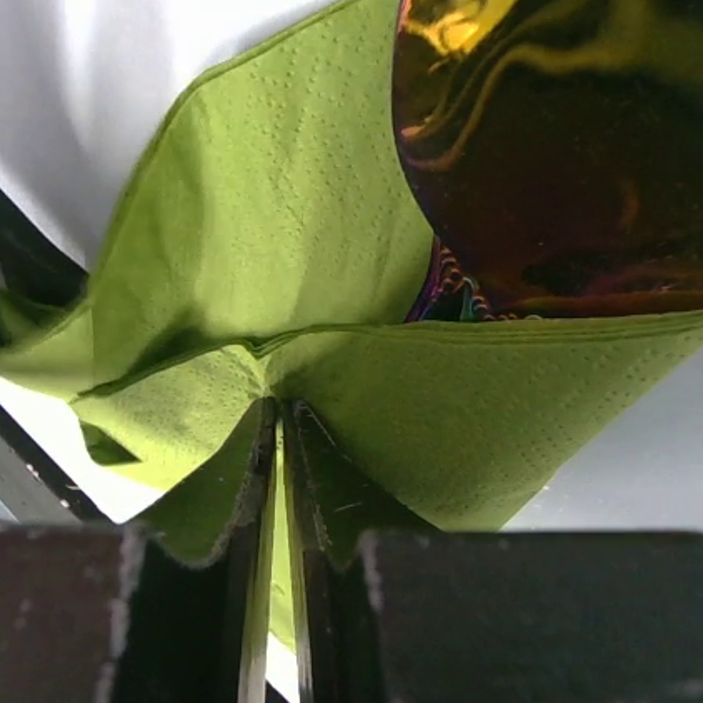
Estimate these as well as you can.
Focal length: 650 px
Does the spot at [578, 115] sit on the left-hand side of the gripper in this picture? No
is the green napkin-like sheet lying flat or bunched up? it's bunched up and creased where the tips pinch it.
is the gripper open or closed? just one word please closed
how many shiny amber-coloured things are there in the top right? there's one shiny amber-coloured thing there.
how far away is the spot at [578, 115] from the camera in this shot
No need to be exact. ~3 inches
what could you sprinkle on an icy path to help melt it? salt
